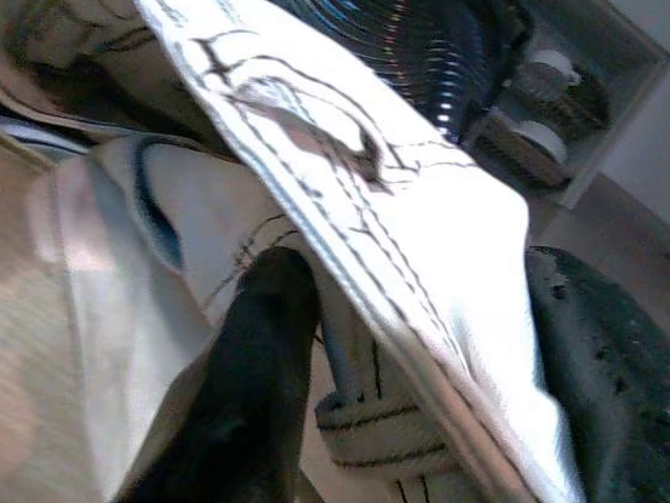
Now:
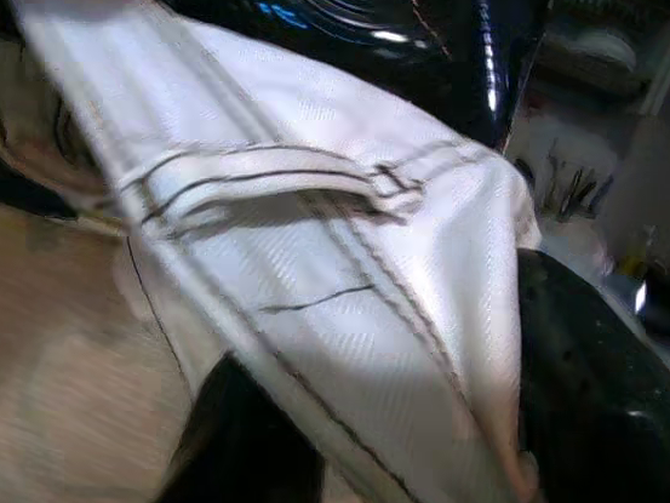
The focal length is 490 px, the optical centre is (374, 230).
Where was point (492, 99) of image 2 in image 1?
hidden
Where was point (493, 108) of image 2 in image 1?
hidden
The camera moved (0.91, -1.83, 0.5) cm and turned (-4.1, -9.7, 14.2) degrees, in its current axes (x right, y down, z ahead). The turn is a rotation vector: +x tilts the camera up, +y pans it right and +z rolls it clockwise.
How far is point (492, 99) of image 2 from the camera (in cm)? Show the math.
In image 1: hidden, so can't triangulate
Depth ≈ 61.6 cm
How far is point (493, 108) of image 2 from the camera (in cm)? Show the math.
In image 1: hidden, so can't triangulate
Depth ≈ 62.0 cm
